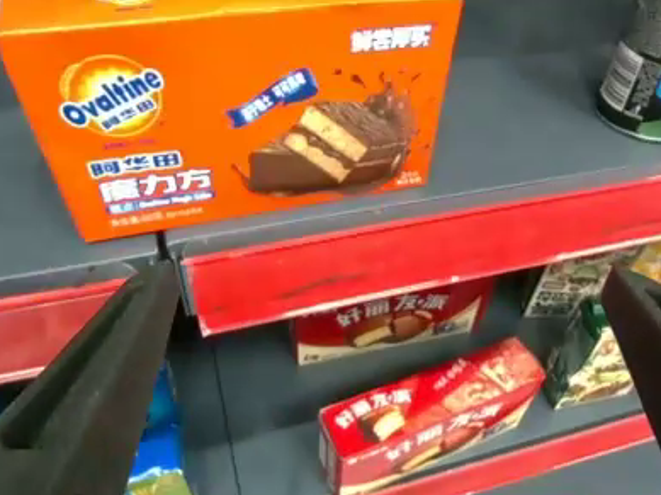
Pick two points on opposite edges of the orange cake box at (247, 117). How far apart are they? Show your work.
Physical size ≈ 18.0 cm
Endpoints: (28, 117), (439, 117)
Size in pixels = 439 - 28 = 411 px
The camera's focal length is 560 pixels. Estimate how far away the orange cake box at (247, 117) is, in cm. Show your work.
Distance = focal length · physical size / size in pixels = 560 · 18.0 / 411 = 24.5 cm
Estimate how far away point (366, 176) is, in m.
0.29
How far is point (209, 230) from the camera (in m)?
0.28
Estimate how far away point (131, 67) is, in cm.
21.6
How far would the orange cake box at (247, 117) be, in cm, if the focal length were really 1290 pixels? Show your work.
Distance = focal length · physical size / size in pixels = 1290 · 18.0 / 411 = 56.5 cm
